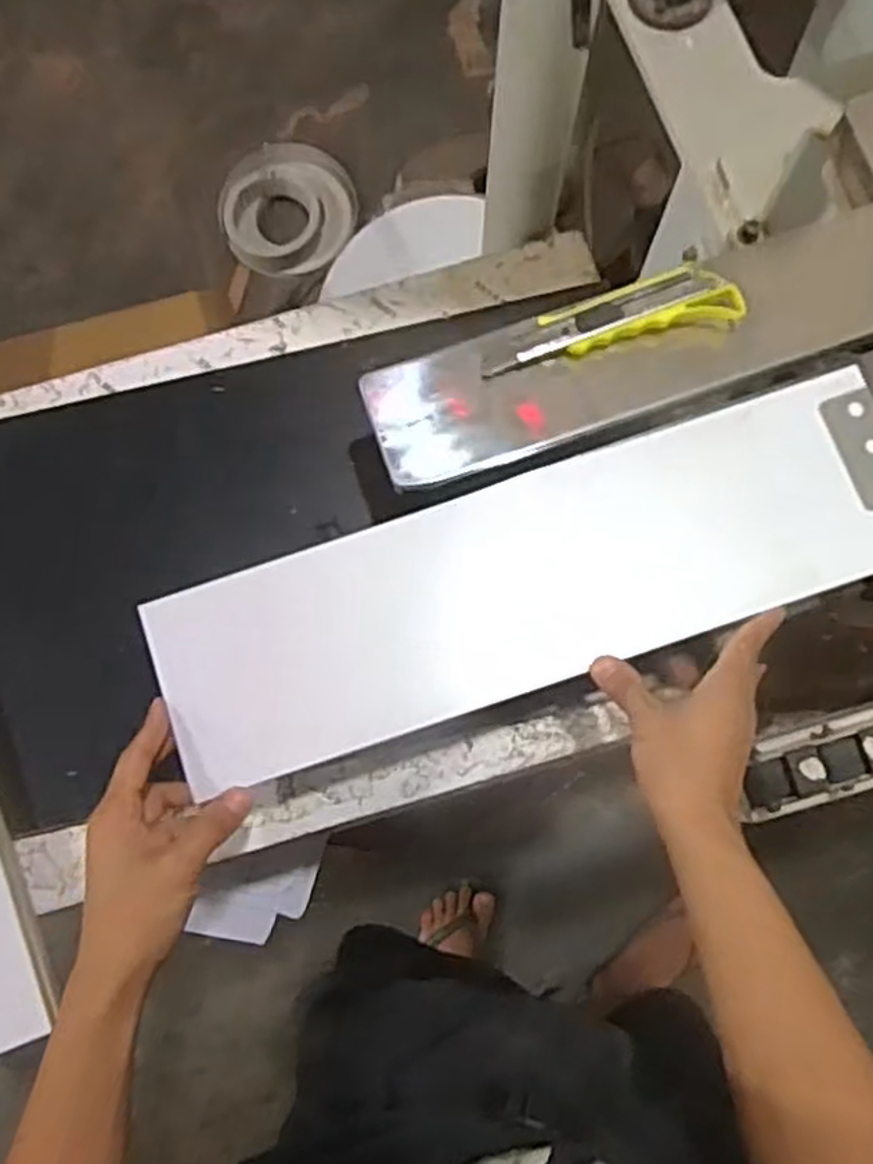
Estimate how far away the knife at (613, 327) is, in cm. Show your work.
Edges: (487, 360), (746, 302)
True size across the line of sight ~ 17.9 cm
Size in pixels = sqrt((746 - 487)**2 + (360 - 302)**2) = 265 px
Focal length ~ 910 px
Depth = focal length * true size / size in pixels = 910 * 17.9 / 265 = 61.5 cm
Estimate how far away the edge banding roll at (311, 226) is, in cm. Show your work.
Edges: (217, 208), (359, 208)
True size across the line of sight ~ 26.6 cm
Size in pixels = 359 - 217 = 142 px
Depth = focal length * true size / size in pixels = 910 * 26.6 / 142 = 170.5 cm
